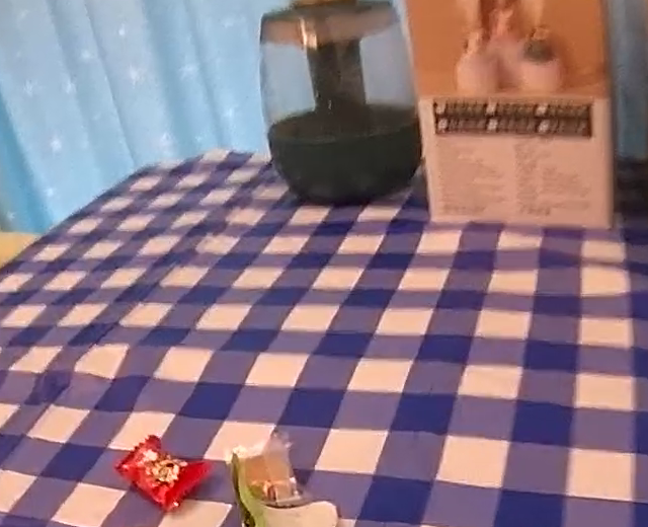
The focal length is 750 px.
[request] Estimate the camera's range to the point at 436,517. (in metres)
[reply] around 0.288 m
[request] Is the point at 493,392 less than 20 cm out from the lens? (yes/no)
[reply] no
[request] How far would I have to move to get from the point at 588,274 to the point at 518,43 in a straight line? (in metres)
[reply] around 0.159 m
